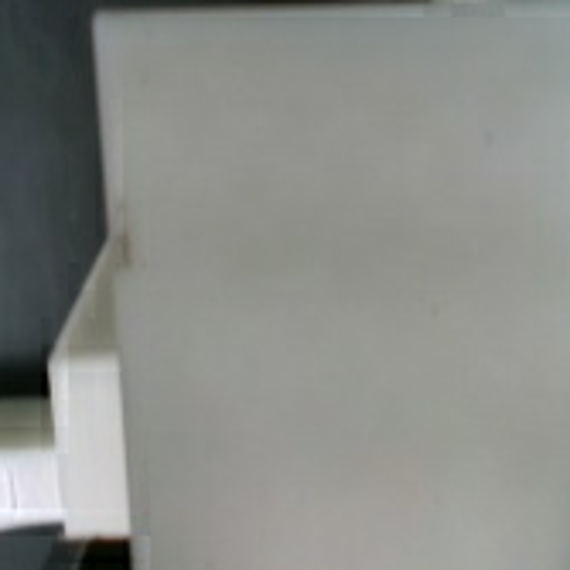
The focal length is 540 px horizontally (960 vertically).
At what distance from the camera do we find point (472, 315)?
6.8 centimetres

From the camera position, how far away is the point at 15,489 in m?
0.237

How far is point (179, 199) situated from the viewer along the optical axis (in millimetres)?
67

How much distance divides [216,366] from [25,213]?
0.676 ft

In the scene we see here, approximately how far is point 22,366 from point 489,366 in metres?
0.242

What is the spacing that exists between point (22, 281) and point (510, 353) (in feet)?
0.773

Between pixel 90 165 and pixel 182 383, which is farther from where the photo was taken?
pixel 90 165

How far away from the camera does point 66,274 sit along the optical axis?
252 millimetres

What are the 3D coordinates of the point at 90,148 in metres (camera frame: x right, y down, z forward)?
(-0.085, -0.034, 0.242)

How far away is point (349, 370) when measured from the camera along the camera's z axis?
0.229ft

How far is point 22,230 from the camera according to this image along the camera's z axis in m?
0.248

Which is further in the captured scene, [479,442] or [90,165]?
[90,165]

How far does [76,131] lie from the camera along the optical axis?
0.240 m

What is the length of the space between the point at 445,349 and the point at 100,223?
209 mm

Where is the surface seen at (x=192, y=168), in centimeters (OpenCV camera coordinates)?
(-1.1, -0.8, 6.7)

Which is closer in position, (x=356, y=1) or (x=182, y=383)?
(x=182, y=383)

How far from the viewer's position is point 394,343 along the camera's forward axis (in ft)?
0.226

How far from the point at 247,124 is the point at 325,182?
0.010 metres

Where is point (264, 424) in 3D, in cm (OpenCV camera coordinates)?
(-0.3, 1.0, 7.1)

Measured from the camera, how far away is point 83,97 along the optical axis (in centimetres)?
23.8
